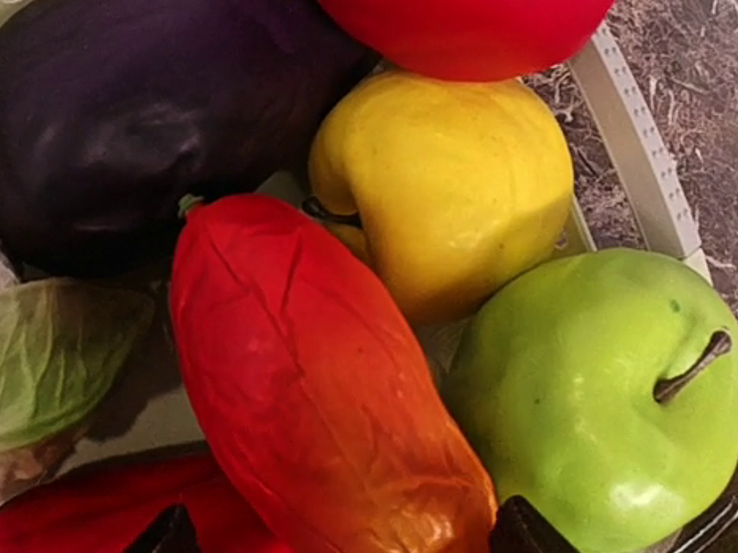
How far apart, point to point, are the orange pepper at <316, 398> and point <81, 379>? about 5.7 cm
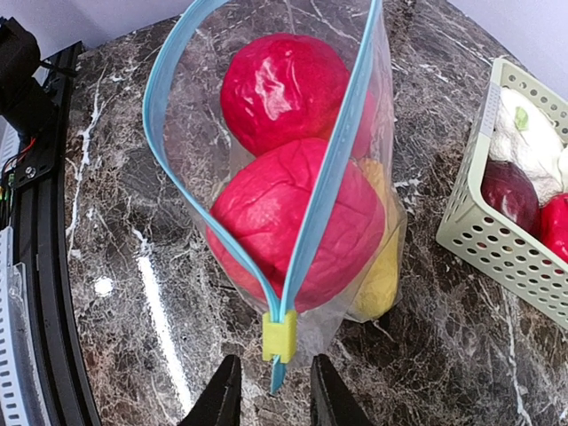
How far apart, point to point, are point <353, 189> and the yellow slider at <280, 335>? about 5.2 cm
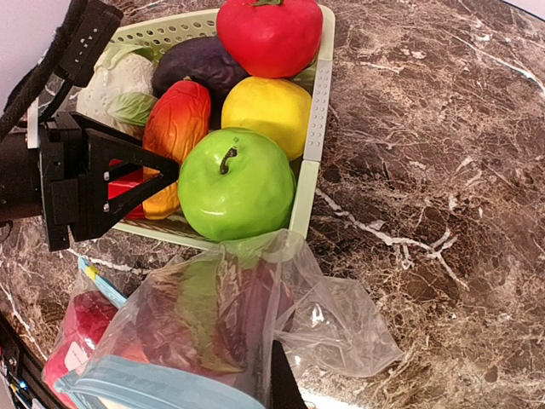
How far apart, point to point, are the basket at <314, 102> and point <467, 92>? about 19.2 cm
